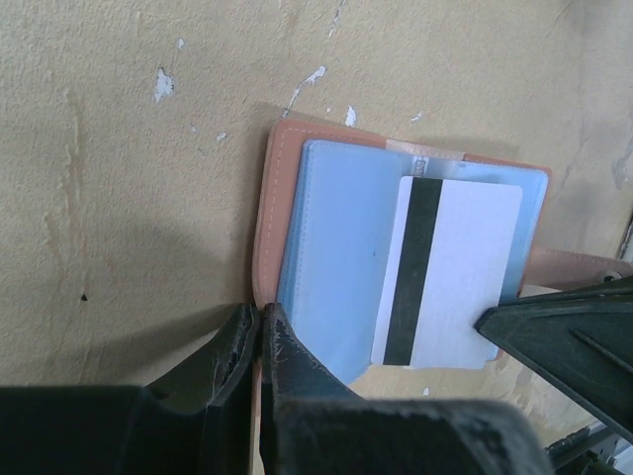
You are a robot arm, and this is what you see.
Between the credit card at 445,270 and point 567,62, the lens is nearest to the credit card at 445,270.
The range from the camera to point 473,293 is 7.7 inches.
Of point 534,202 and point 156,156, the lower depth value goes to point 156,156.
